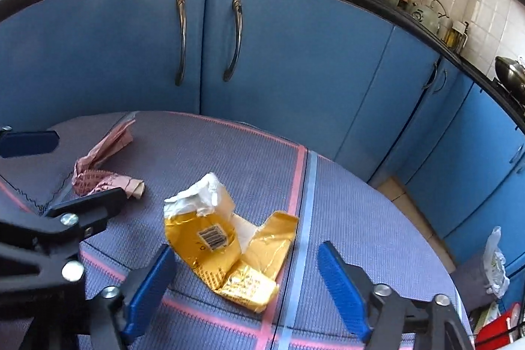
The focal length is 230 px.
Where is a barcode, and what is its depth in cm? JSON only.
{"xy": [213, 237], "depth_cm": 11.3}
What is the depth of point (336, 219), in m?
0.154
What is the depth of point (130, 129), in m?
0.183
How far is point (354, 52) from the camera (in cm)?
32.9
